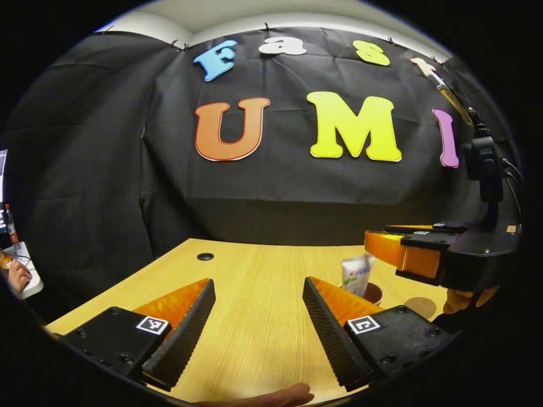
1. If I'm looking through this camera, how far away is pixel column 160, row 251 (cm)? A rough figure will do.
Estimated at 61 centimeters.
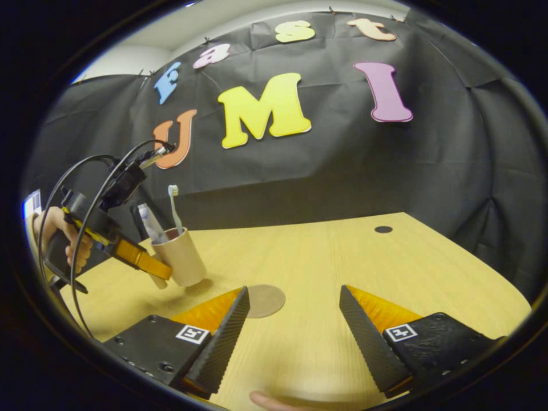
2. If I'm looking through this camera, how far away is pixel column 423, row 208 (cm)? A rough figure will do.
Estimated at 50 centimeters.
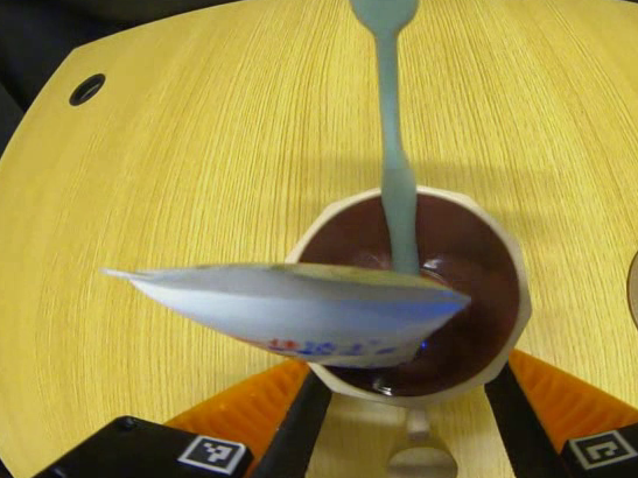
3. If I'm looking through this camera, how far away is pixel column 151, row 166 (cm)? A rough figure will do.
Estimated at 29 centimeters.
